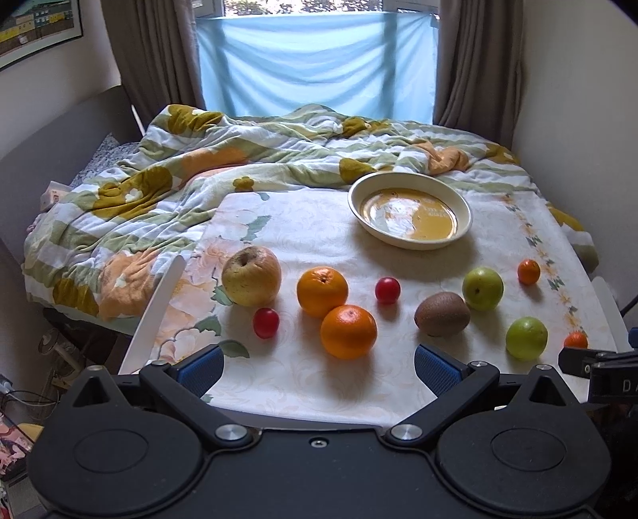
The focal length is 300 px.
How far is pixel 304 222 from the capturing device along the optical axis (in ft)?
1.516

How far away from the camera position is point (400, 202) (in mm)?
484

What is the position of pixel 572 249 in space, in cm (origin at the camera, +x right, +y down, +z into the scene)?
(45.2, -5.2, 38.5)

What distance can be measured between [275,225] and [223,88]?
57.42 inches

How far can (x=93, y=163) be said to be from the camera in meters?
0.978

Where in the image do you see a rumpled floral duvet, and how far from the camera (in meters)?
(167, 192), 0.929 meters

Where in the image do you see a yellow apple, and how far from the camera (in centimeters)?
[251, 275], 31.5 centimeters

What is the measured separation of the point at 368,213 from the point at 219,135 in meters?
0.793

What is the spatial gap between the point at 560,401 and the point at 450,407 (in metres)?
0.040

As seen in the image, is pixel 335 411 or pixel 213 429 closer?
pixel 213 429

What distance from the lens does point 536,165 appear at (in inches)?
40.33

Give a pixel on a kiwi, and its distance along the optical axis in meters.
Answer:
(442,313), 0.296 meters

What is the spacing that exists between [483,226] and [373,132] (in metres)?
0.870

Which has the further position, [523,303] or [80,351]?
[80,351]

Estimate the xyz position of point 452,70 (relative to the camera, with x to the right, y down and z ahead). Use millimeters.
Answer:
(674, -1050, 1119)

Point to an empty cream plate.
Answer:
(409, 209)

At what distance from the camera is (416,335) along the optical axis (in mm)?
319

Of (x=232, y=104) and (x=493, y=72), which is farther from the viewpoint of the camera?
(x=232, y=104)

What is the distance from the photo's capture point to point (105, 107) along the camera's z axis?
41.06 inches

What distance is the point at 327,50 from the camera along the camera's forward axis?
1.230 m

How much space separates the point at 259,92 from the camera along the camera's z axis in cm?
142.0

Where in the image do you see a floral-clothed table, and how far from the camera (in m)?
[303, 383], 0.289 m
